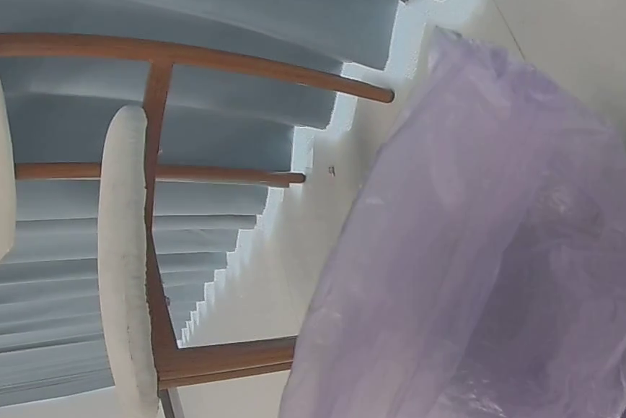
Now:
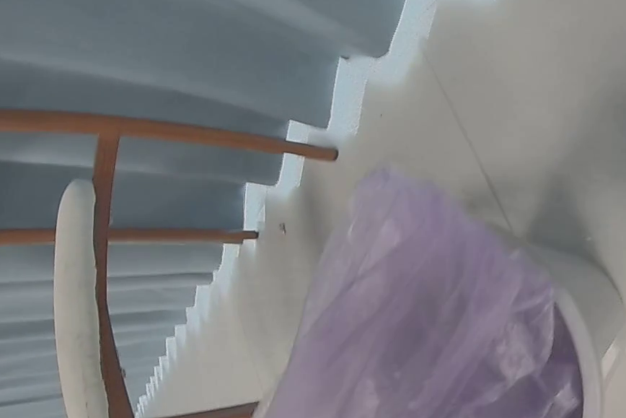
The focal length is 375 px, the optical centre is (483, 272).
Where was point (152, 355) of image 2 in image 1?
[190, 299]
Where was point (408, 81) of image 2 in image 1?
[471, 24]
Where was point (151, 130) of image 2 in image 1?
[207, 59]
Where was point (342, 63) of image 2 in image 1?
[403, 4]
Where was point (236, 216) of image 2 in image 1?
[283, 158]
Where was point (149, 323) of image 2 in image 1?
[190, 266]
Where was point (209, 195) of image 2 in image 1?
[258, 135]
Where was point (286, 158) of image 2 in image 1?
[339, 98]
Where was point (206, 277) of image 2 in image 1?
[250, 220]
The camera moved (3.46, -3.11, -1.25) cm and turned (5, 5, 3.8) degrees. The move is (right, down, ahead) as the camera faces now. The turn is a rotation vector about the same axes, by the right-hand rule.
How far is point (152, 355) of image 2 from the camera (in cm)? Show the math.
In image 1: (190, 299)
Lens distortion: too large to triangulate
Estimated depth ≈ 125.7 cm
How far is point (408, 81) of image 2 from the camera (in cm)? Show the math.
In image 1: (471, 24)
Lens distortion: too large to triangulate
Estimated depth ≈ 58.8 cm
